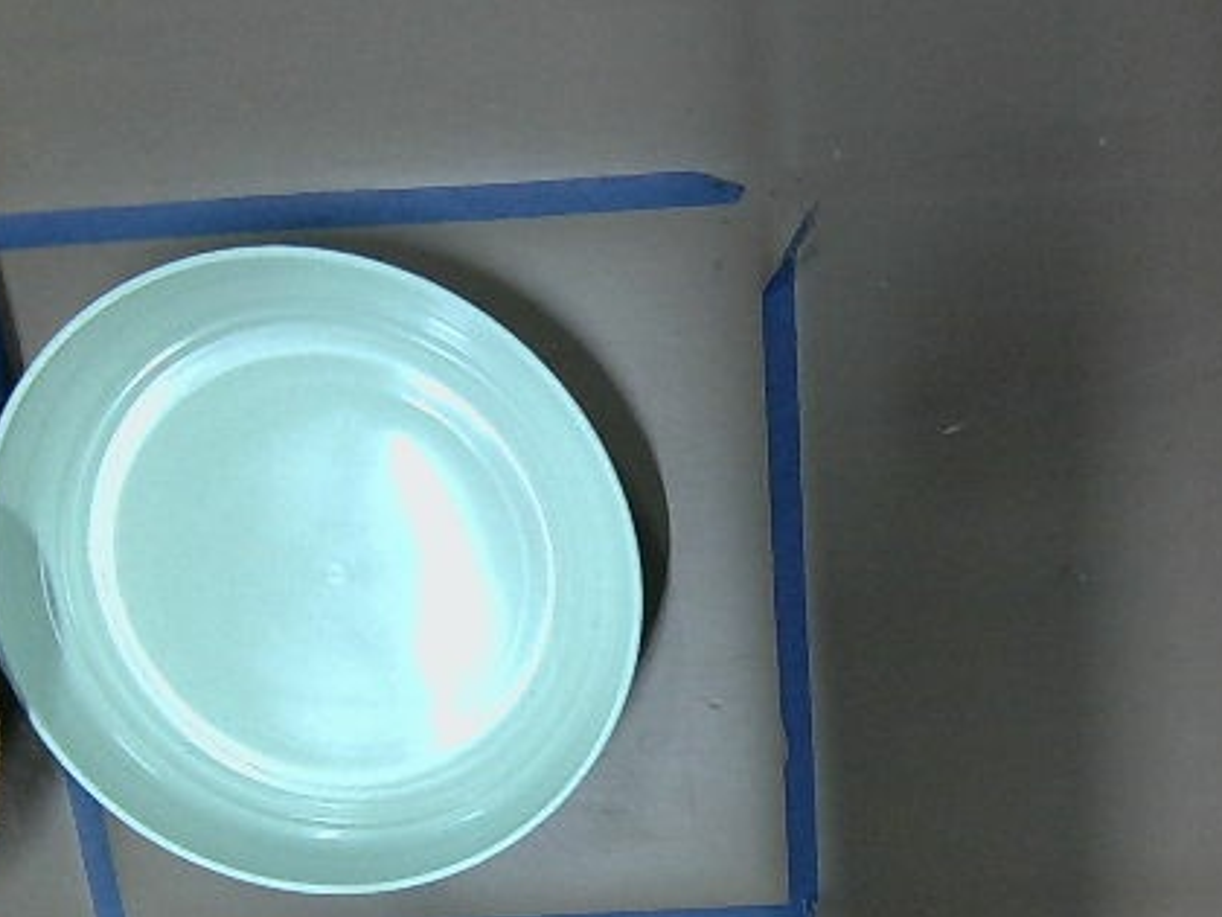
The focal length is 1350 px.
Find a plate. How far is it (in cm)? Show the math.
Position in the image: (315, 557)
Endpoints: (311, 248), (311, 889)
Size in pixels = 889 − 248 = 641 px
True size ≈ 19.8 cm
Depth = focal length × true size / size in pixels = 1350 × 19.8 / 641 = 41.7 cm
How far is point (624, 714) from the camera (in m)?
0.436
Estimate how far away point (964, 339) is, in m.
0.403
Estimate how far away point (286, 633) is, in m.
0.424
